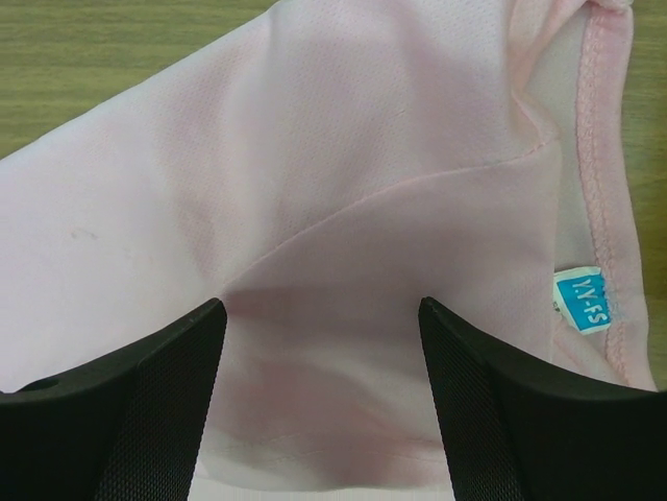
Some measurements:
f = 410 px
[request] How far should the hand move laterally to line up with the blue label at (581, 299)? I need it in inches.
[reply] right by 3.5
[request] What is the distance between the camera and the blue label at (581, 299)? I need it in inches.
[reply] 5.4
